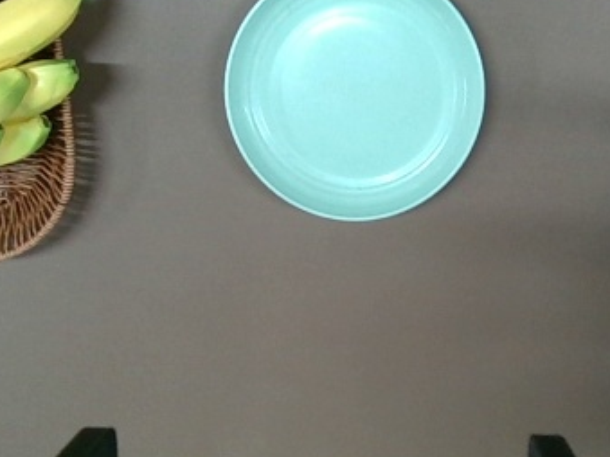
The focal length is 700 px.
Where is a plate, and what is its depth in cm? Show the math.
Location: (355, 78)
Edge pixels: (225, 90), (483, 90)
Size in the image = 483 − 225 = 258 px
Actual size ≈ 19.7 cm
Depth = focal length × actual size ÷ size in the image = 700 × 19.7 ÷ 258 = 53.4 cm
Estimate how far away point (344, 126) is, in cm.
55.9
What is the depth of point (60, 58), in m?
0.520
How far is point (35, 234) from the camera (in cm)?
56.7
